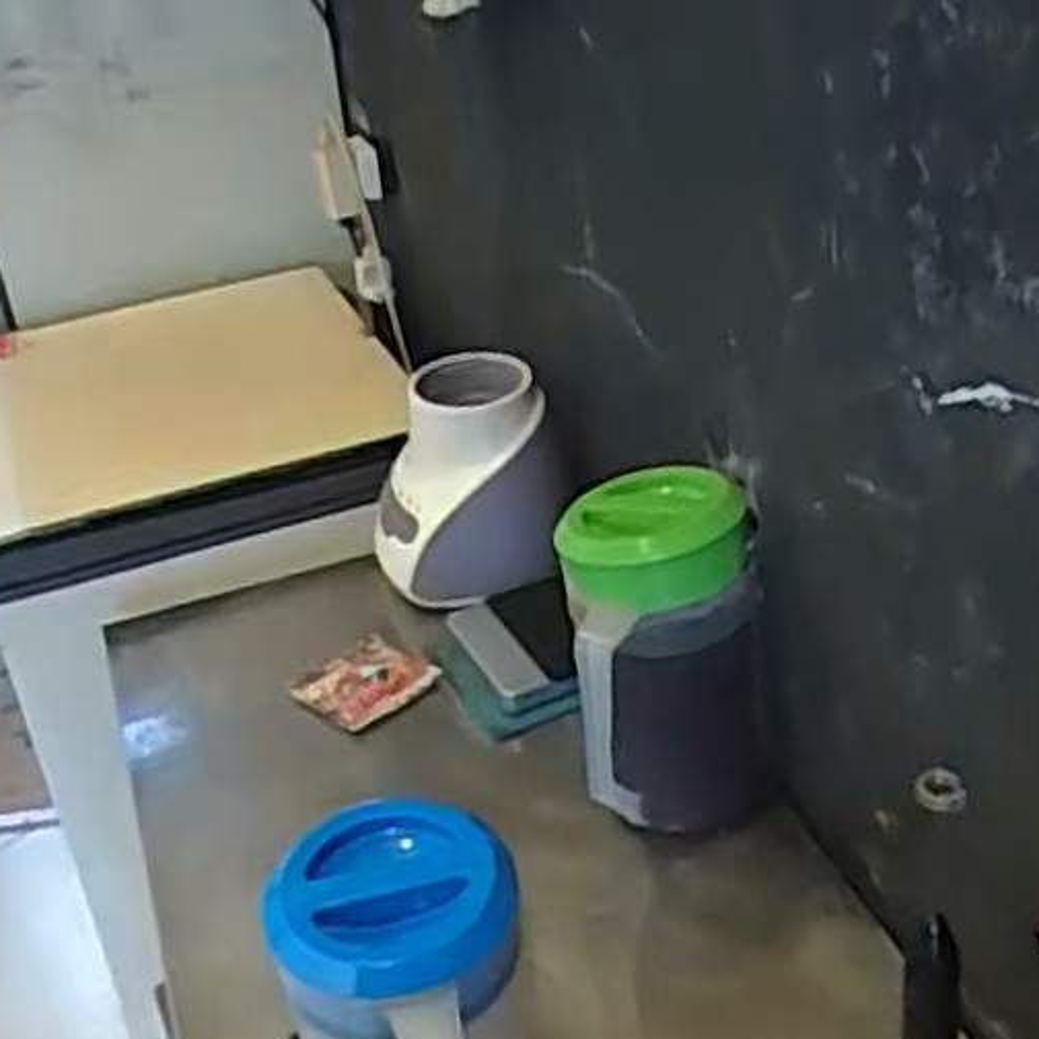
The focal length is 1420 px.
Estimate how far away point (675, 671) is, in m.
0.929
